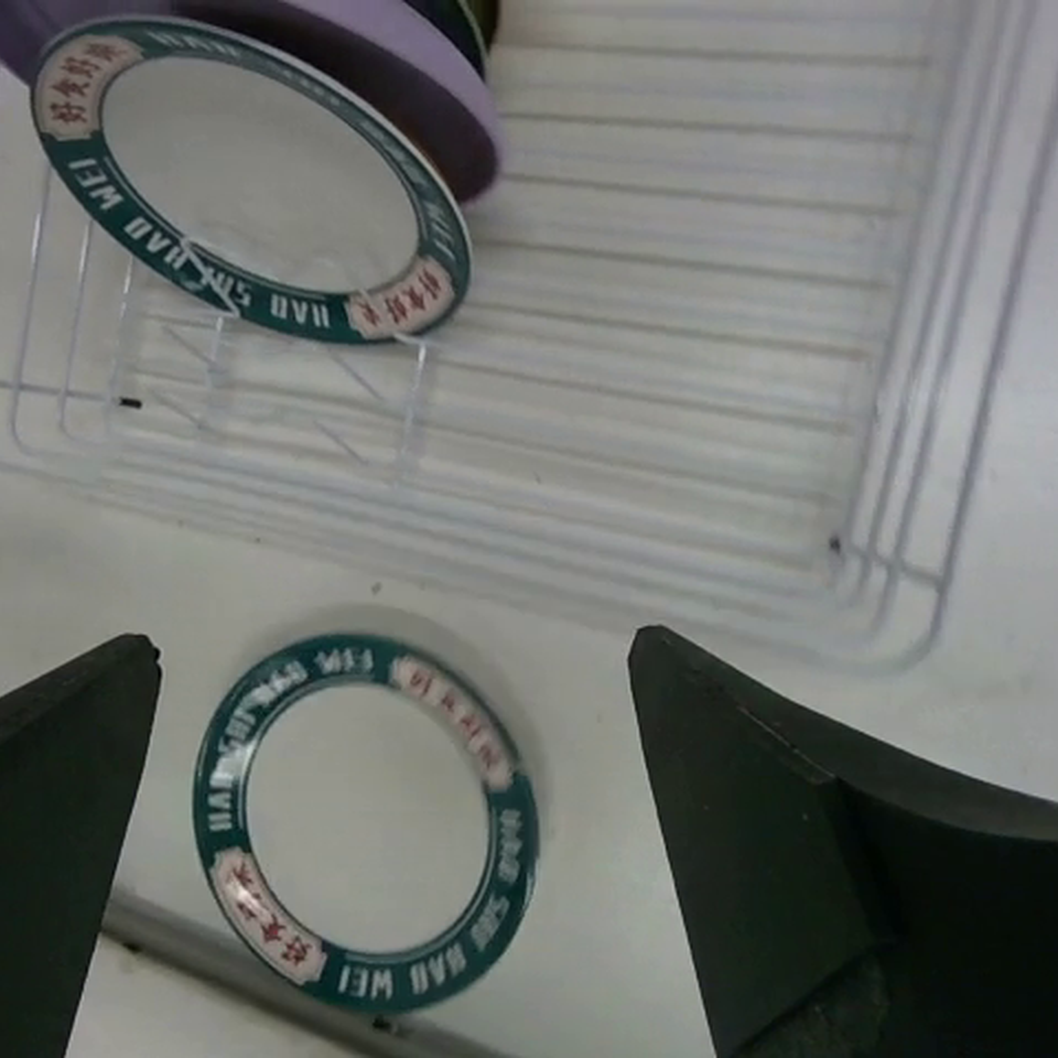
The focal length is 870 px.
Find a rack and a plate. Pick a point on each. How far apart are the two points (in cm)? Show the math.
Rack: at (699, 402), depth ≈ 38.0 cm
Plate: at (250, 177), depth ≈ 34.5 cm
Gap across the image ≈ 20.8 cm
Depth gap = 38.0 - 34.5 = 3.5 cm
Total distance = √(gap across the image² + depth gap²) = √(20.8² + 3.5²) = 21.1 cm
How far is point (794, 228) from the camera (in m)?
0.36
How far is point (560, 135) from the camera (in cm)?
39.6
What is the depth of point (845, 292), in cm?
36.0
